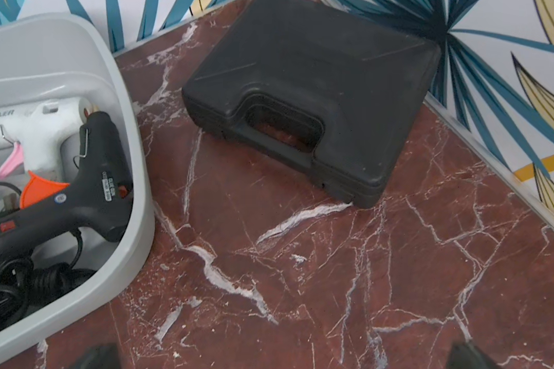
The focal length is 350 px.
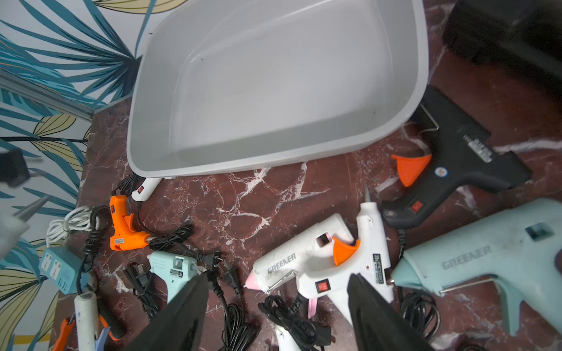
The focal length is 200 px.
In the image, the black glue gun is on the right.
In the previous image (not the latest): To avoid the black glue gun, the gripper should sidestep right.
